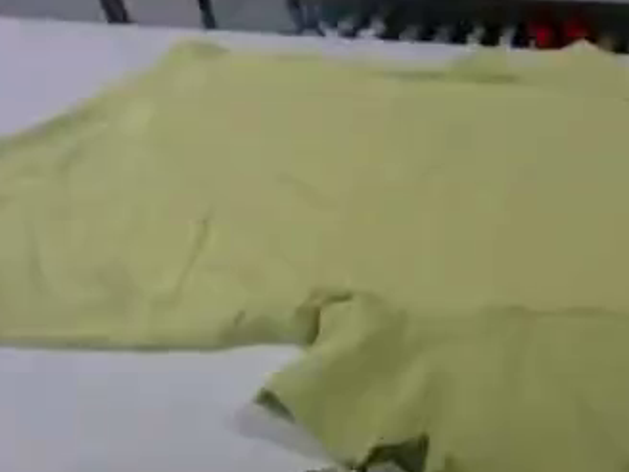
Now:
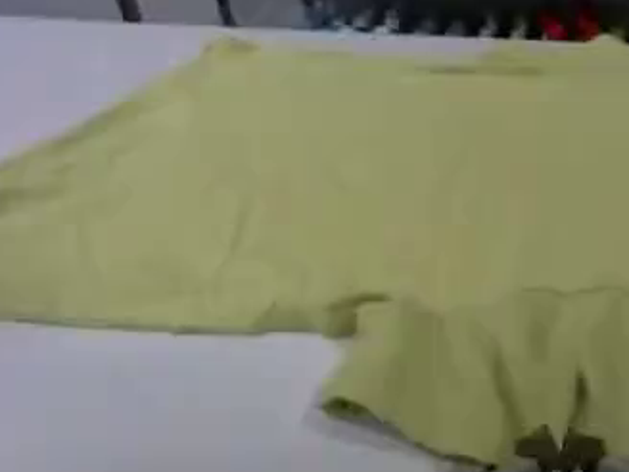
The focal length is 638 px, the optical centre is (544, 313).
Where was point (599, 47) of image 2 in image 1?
[575, 54]
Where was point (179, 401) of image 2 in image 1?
[122, 424]
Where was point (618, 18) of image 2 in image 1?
[606, 26]
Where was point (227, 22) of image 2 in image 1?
[208, 24]
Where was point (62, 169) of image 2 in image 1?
[17, 173]
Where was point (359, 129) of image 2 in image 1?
[333, 135]
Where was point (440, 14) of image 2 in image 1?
[426, 19]
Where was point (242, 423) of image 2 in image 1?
[189, 448]
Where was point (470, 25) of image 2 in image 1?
[458, 31]
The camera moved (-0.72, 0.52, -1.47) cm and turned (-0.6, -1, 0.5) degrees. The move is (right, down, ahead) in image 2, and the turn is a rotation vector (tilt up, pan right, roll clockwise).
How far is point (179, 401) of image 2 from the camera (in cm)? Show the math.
Same point in image 1: (122, 424)
Lens distortion: small
Without the rotation = (122, 424) rotated by (0.6, 1, -0.5) degrees = (139, 420)
Parallax in x = 139 - 179 = -40 px
Pixels from centre = 139 - 544 = -405 px
Depth = (focal length × move right - pixels from centre × move ahead) / parallax = (638 × (-0.72) - (-405) × (-1.47)) / (-40) = (-459.36 - 595.35) / (-40) = -1054.71 / (-40) = 26.4 cm
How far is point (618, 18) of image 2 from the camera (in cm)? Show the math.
Same point in image 1: (606, 26)
Lens distortion: small
Without the rotation = (606, 26) rotated by (0.6, 1, -0.5) degrees = (615, 17)
Parallax in x = 615 - 618 = -3 px, too small to triangulate
Depth by eye ≈ 144.9 cm
